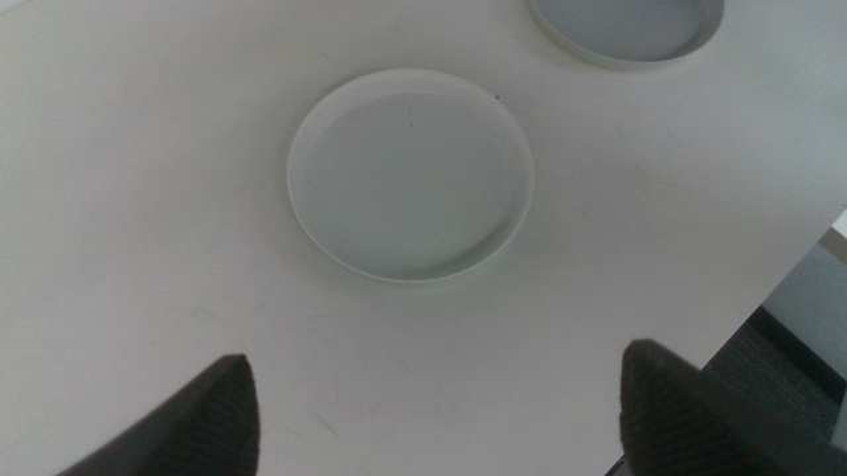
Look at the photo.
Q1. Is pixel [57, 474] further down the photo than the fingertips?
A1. Yes.

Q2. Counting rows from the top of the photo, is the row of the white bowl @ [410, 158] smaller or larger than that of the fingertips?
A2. The row number is smaller for the white bowl @ [410, 158].

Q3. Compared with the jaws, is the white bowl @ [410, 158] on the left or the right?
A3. For the white bowl @ [410, 158], it's left.

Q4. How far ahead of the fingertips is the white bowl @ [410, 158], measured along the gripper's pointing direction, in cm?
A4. About 37.5 cm along the axis.

